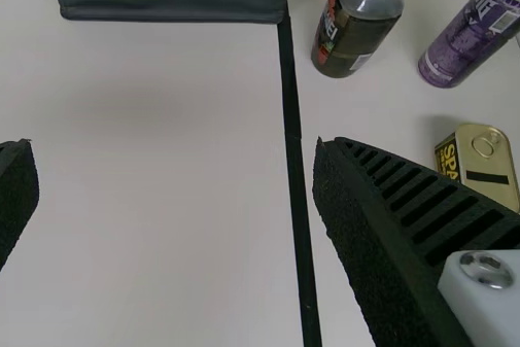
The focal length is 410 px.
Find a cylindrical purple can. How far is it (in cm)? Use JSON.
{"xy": [475, 30], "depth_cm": 41.6}
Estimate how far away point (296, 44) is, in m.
0.532
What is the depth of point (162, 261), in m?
0.415
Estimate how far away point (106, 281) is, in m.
0.406
